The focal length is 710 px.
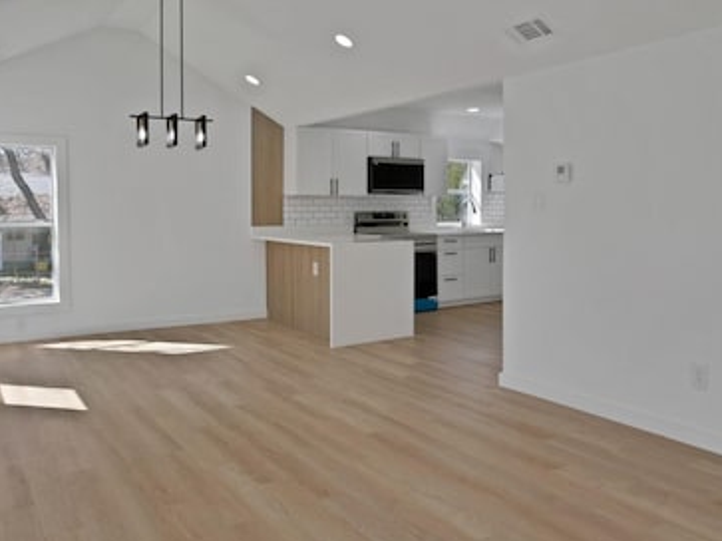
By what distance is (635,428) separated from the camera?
13.5ft

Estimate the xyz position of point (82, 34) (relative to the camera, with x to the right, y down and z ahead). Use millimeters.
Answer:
(-2679, -2276, 6751)

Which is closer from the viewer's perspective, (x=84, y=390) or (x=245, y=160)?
(x=84, y=390)

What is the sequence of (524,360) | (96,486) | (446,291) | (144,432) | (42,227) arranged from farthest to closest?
(446,291) → (42,227) → (524,360) → (144,432) → (96,486)

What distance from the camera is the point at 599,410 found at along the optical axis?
14.3ft

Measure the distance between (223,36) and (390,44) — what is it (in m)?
1.91

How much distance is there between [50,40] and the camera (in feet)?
21.0

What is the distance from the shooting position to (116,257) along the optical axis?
707 cm

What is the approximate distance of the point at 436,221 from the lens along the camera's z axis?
9.20 metres

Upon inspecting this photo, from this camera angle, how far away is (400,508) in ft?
10.2

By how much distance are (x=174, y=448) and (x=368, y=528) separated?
4.60 ft

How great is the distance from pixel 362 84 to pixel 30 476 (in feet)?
12.4

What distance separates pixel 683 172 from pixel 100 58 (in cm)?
549

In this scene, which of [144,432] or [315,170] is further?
[315,170]

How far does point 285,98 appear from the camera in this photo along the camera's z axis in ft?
22.8

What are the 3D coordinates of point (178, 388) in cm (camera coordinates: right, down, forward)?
(-127, 81, 507)

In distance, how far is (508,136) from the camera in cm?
483

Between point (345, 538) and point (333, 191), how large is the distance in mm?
5273

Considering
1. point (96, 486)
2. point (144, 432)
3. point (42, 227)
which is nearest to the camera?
point (96, 486)

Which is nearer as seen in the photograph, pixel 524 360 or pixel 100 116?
pixel 524 360

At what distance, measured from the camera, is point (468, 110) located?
8.18 metres

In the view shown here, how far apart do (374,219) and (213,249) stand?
198cm

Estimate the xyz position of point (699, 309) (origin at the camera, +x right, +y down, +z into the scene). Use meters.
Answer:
(1.80, 0.20, 3.77)
